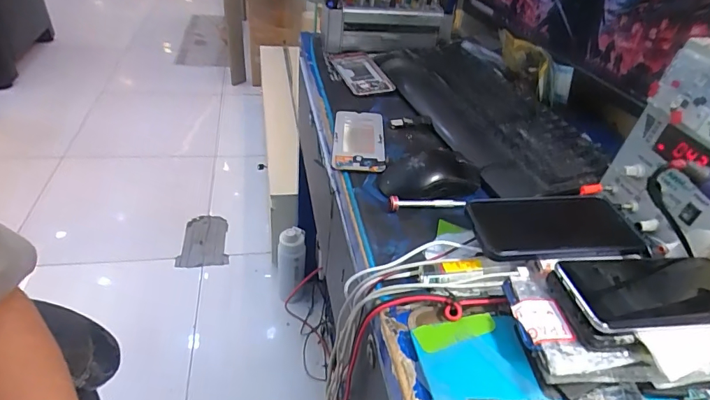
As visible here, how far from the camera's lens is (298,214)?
1.29 metres

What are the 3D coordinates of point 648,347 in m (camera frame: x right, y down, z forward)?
(0.219, 0.110, 0.324)

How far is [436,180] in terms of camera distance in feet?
1.73

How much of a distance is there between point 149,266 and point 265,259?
395 mm

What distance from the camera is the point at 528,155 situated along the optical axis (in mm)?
575

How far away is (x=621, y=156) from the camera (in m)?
0.51

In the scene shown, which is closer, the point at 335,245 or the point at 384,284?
the point at 384,284

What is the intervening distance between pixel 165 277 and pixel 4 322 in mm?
1270

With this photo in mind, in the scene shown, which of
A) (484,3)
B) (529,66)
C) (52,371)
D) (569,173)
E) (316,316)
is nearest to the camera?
(52,371)

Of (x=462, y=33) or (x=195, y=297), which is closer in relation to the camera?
(x=462, y=33)

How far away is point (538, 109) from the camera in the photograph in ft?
2.18

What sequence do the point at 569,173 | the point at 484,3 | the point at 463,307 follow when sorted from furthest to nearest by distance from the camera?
the point at 484,3, the point at 569,173, the point at 463,307

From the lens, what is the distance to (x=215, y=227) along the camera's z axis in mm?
1669

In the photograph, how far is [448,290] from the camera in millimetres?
406

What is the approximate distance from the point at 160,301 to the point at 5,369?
1340 mm

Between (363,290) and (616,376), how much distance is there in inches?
8.72

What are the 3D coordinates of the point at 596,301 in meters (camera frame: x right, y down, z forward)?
(0.239, 0.100, 0.431)

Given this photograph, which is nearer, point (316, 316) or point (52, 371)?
point (52, 371)

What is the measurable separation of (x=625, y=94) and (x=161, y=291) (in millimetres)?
1483

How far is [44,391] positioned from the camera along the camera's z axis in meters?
0.30

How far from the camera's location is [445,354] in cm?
35.9

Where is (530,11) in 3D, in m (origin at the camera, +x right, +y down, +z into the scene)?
(0.341, -0.367, 0.848)

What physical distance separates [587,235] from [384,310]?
216 millimetres
